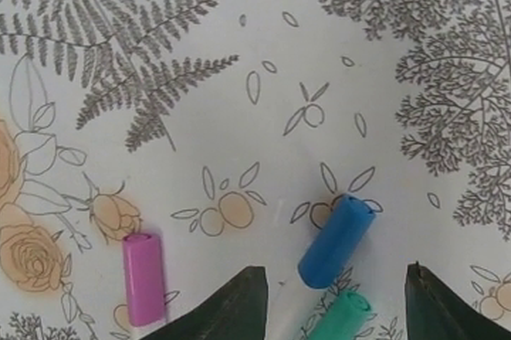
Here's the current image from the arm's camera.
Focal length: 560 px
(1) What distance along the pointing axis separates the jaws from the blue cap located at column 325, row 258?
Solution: The blue cap located at column 325, row 258: 0.8 inches.
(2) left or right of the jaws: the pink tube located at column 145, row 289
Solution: It's left for the pink tube located at column 145, row 289.
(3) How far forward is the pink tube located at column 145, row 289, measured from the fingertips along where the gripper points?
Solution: 0.8 inches from the fingertips.
